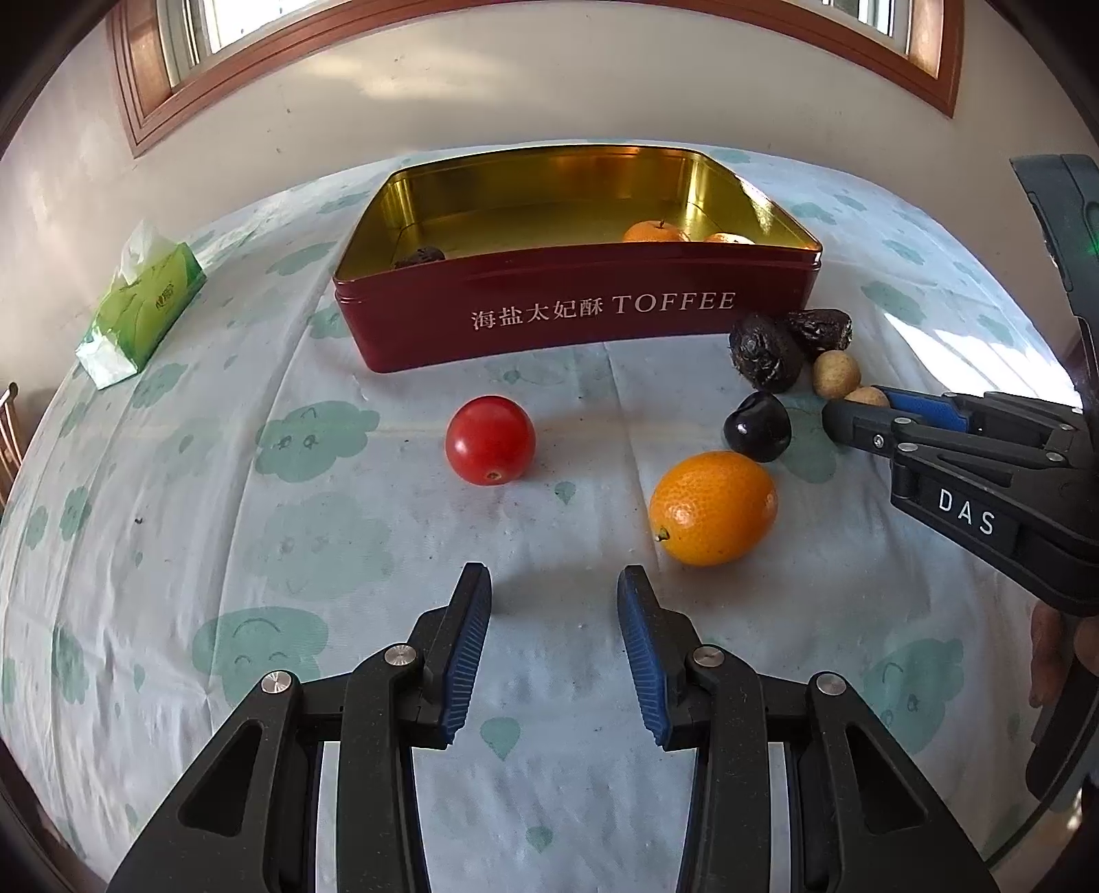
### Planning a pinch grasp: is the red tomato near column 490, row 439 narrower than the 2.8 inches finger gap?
yes

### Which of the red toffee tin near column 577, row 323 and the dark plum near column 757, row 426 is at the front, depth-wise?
the dark plum

